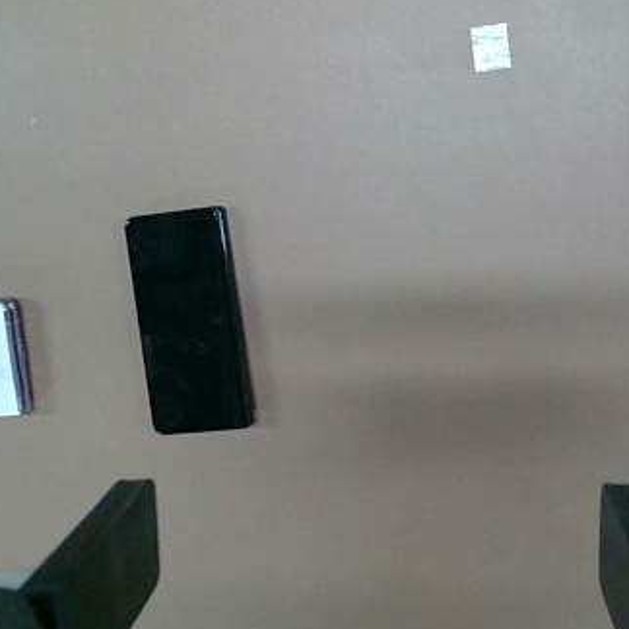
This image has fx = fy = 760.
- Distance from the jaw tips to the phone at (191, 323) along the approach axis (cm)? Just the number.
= 36.2
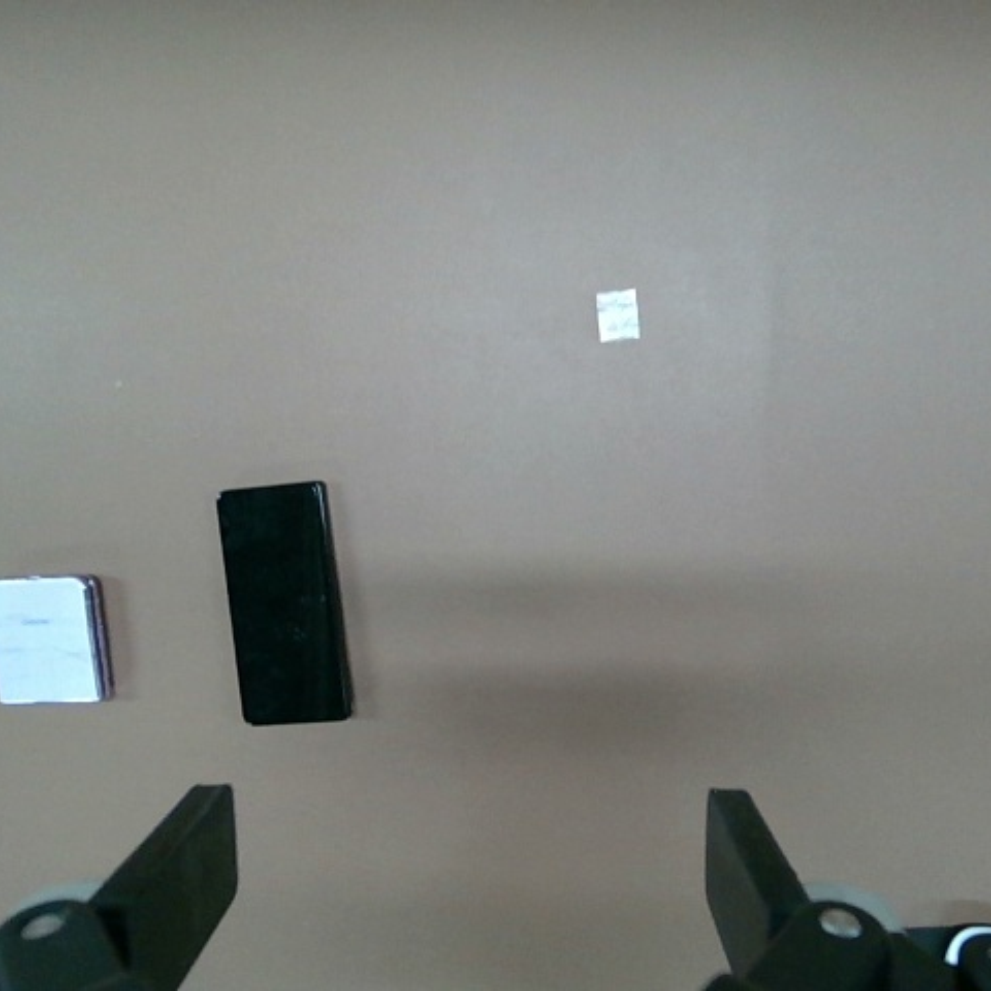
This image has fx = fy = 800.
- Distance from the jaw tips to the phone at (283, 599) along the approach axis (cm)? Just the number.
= 35.5
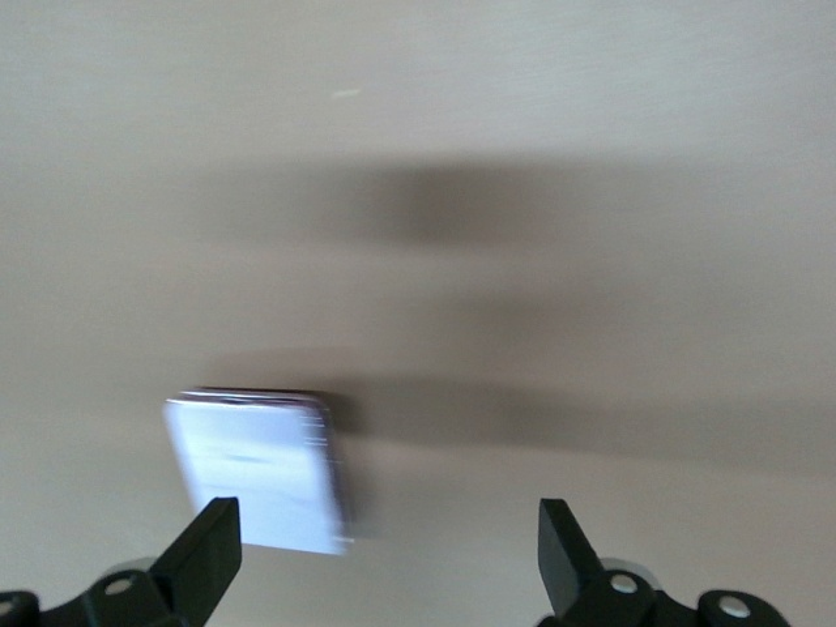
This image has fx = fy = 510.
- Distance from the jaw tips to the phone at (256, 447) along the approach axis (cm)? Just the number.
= 7.1
